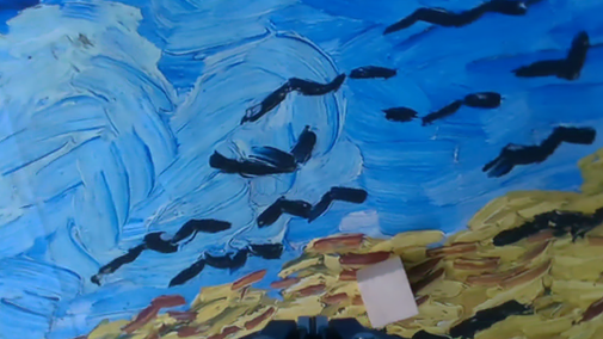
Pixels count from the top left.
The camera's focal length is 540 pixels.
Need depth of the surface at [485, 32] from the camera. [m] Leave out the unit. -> 0.329
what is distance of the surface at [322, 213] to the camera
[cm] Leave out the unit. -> 34.9
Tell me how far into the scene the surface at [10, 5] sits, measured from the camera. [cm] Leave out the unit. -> 35.6
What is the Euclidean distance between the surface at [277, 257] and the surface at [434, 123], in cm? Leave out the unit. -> 13.3
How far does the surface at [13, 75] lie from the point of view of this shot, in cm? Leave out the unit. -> 36.1
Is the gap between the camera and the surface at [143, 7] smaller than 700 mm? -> Yes.
